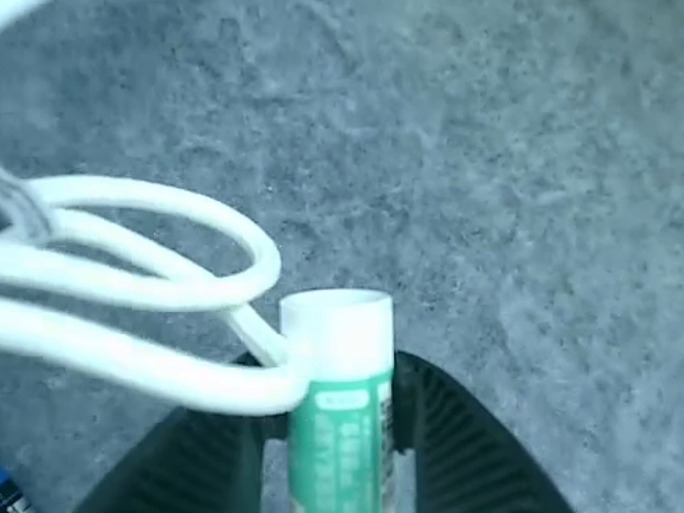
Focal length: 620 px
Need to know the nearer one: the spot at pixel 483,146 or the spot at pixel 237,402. the spot at pixel 237,402
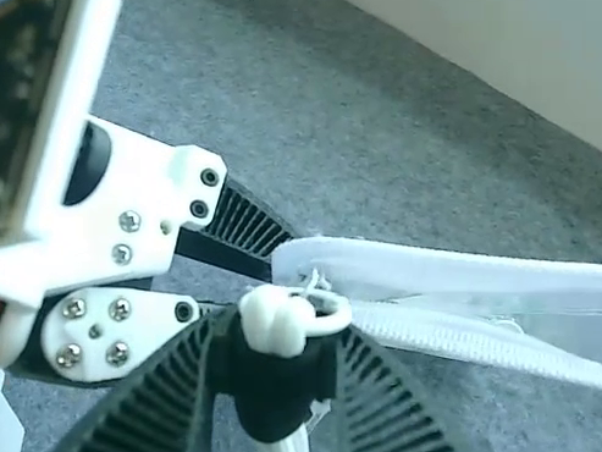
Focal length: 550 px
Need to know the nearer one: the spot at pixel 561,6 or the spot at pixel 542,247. the spot at pixel 542,247
